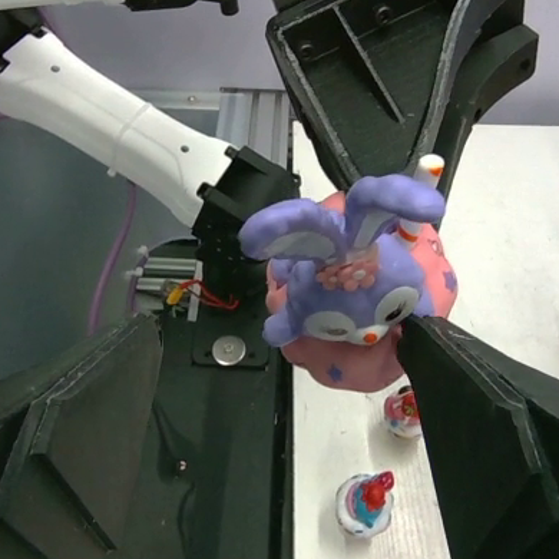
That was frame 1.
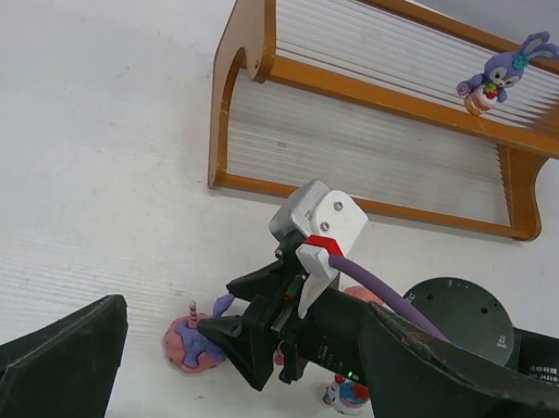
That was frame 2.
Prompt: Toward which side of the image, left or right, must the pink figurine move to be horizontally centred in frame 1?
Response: left

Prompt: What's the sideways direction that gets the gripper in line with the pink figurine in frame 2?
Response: left

